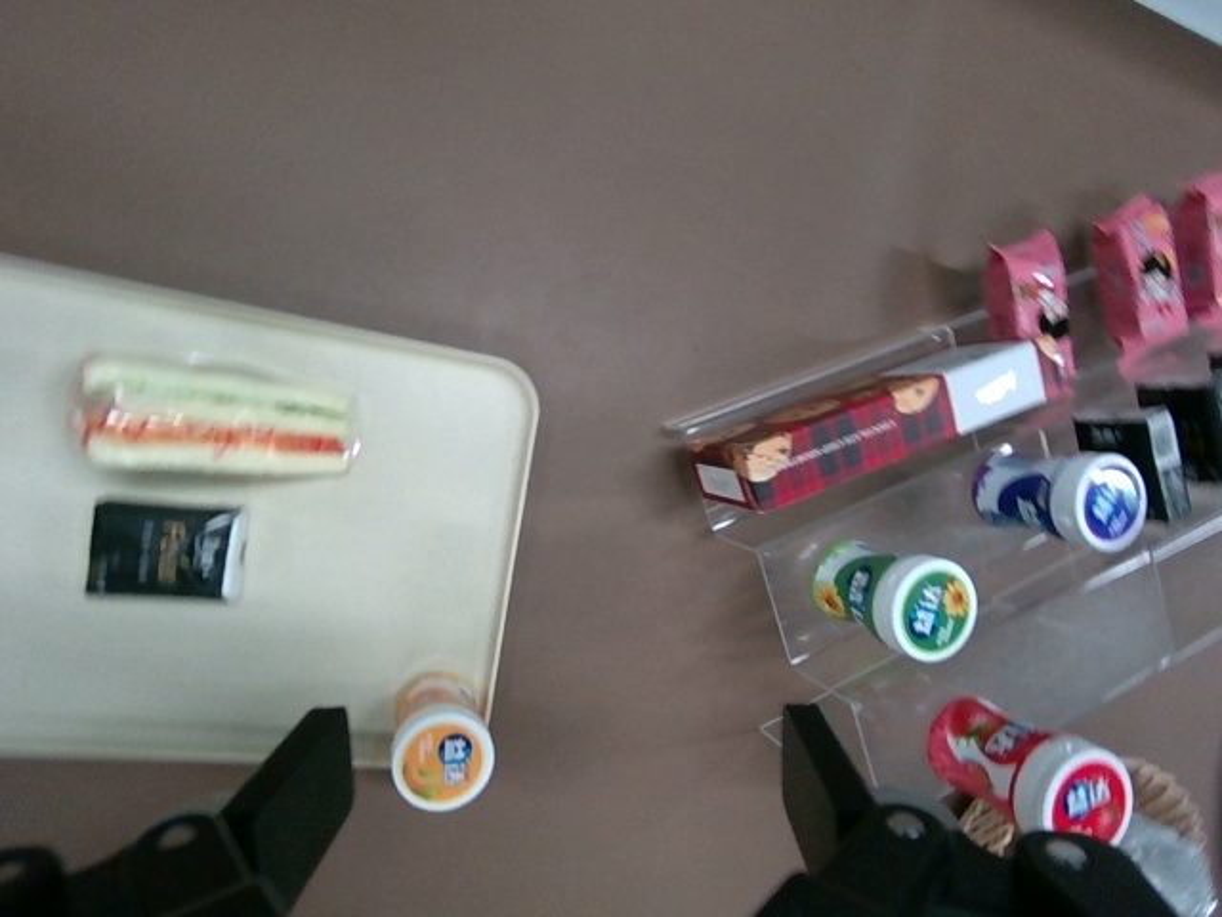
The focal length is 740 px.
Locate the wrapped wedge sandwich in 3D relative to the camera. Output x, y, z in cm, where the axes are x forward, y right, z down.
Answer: 37.8, -20.8, -2.3
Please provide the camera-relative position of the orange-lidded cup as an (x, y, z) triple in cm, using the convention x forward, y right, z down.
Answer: 40.0, -9.6, 15.9
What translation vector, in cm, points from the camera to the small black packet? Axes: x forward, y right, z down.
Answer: 40.6, -25.1, 5.1
